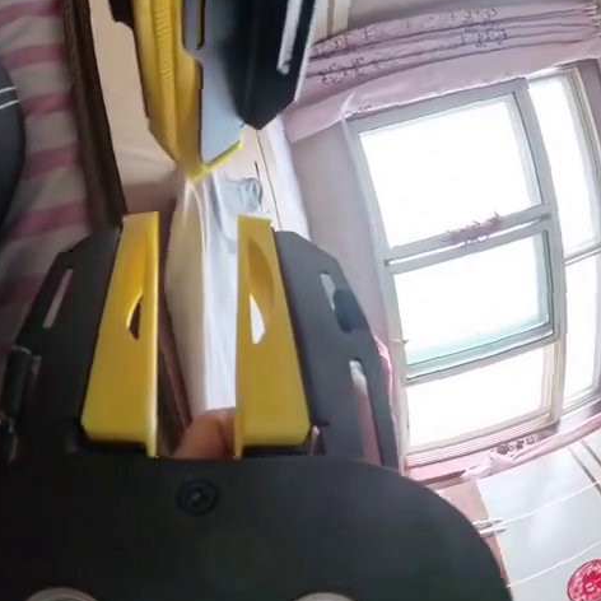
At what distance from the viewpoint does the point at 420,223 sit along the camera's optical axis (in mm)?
4019

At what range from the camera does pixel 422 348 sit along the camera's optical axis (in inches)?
175.99

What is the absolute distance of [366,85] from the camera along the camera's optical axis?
2985mm

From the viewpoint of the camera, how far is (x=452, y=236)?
158.91 inches

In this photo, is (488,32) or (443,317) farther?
(443,317)

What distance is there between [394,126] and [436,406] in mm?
3459

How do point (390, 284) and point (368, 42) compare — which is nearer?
point (368, 42)

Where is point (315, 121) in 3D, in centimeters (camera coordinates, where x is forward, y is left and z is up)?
(310.0, -20.2, 162.4)

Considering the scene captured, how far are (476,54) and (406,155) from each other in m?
1.33

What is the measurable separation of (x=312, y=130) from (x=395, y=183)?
48.48 inches

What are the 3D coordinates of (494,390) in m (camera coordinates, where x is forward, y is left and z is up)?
(4.633, -2.634, -1.253)

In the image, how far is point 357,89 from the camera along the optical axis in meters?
2.99

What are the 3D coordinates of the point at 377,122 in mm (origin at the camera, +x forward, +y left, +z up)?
(3631, -923, 1851)

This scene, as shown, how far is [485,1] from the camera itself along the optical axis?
8.901 ft

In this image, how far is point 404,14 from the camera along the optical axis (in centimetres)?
284.0

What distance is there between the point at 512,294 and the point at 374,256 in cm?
206.6

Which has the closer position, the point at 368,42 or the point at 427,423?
the point at 368,42

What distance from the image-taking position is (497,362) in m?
4.50

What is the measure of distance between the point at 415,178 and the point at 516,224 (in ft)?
4.54

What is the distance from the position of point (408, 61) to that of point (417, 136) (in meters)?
0.94

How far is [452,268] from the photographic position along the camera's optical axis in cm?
419.7
